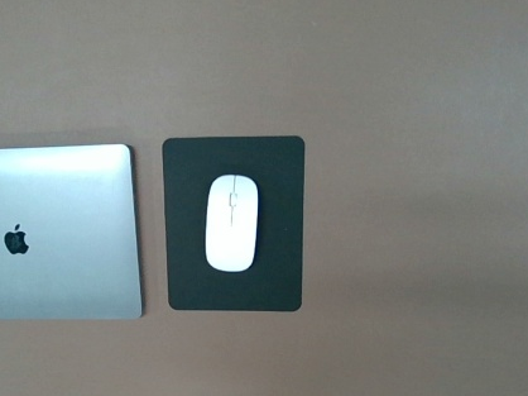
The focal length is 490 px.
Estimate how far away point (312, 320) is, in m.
0.61
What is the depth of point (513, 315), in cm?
58.6
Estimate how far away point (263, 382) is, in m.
0.63
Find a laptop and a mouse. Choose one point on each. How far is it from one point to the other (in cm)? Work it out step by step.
Laptop: pixel (15, 233), depth ≈ 59.9 cm
Mouse: pixel (231, 216), depth ≈ 56.3 cm
Offset in the image plane ≈ 26.5 cm
Depth offset = 59.9 − 56.3 = 3.6 cm
Distance = √(offset in the image plane² + depth offset²) = √(26.5² + 3.6²) = 26.7 cm
